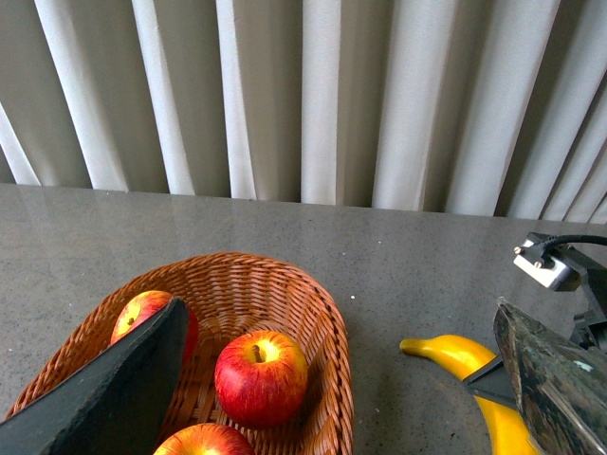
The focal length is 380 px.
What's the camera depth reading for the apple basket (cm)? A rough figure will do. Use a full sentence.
The range from the camera to the apple basket is 43 cm.
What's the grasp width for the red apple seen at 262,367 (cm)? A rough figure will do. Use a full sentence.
For the red apple seen at 262,367, the width is 7 cm.
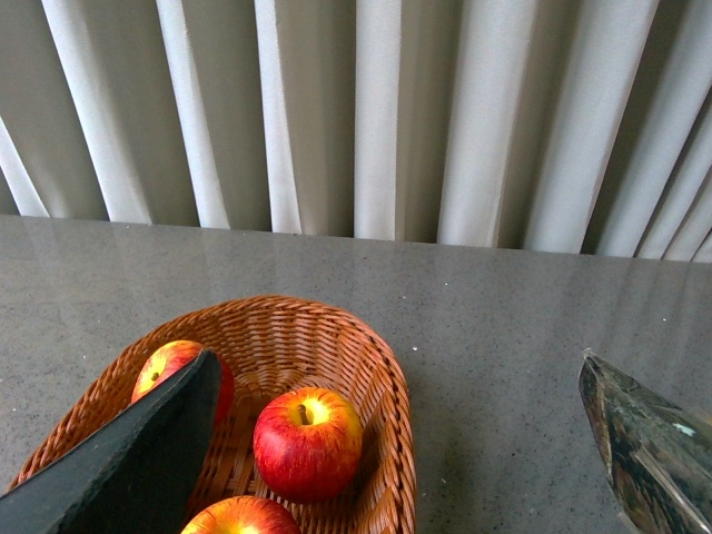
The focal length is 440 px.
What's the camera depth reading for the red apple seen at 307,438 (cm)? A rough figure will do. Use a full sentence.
The range from the camera to the red apple seen at 307,438 is 27 cm.
